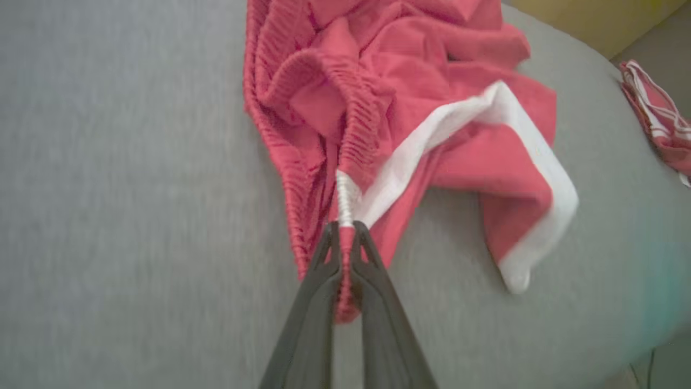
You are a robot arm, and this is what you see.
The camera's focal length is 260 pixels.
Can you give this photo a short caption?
A gripper at the waistband of a crumpled red garment with white trim.

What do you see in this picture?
Your dark gripper fingers are at the elastic edge of a red garment with white trim, lying on a grey surface, with another bit of red and white fabric off to the right.

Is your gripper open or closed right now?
It looks closed on the edge of the red fabric.

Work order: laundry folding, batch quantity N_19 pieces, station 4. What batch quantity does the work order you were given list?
N_19 pieces

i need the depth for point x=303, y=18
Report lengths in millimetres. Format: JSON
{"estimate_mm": 142}

